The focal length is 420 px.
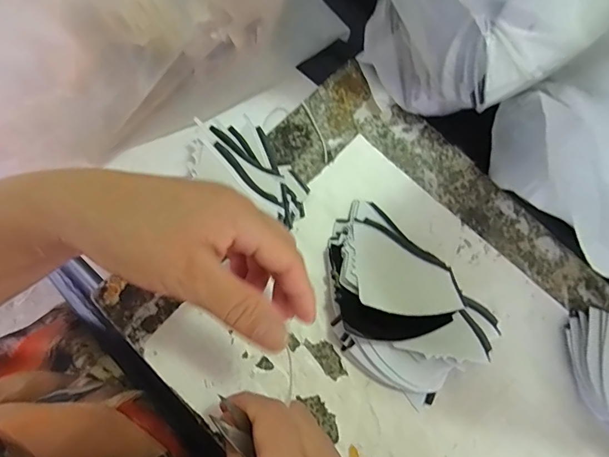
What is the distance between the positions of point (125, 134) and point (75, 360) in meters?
0.235

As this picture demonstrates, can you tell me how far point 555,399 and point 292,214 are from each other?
0.245 meters

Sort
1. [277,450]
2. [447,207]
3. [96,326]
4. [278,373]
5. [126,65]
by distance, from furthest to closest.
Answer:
[96,326]
[447,207]
[278,373]
[126,65]
[277,450]

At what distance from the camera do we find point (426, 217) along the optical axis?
34.2 cm

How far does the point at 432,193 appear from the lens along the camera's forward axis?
1.137 feet

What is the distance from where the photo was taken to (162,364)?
1.028ft

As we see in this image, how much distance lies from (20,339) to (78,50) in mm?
325

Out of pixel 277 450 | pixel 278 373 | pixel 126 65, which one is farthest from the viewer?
pixel 278 373

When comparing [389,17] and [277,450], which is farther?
[389,17]

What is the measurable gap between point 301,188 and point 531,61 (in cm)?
18.5

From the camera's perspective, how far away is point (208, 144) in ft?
1.087

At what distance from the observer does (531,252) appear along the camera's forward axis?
33.9cm

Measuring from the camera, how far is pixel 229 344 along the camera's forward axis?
1.042 feet

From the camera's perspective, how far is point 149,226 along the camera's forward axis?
0.642ft

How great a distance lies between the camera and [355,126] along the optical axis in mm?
357

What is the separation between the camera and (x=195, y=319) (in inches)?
12.61

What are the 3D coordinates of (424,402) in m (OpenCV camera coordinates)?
(0.090, 0.130, 0.311)

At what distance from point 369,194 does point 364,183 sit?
0.43 inches

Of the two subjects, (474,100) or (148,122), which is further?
(148,122)

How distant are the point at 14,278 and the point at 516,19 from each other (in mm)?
333

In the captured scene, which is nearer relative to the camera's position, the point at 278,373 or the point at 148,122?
the point at 278,373

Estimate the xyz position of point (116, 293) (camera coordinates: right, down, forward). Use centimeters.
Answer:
(-14.6, 5.1, 32.4)

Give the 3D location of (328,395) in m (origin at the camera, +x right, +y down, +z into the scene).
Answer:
(0.018, 0.125, 0.311)
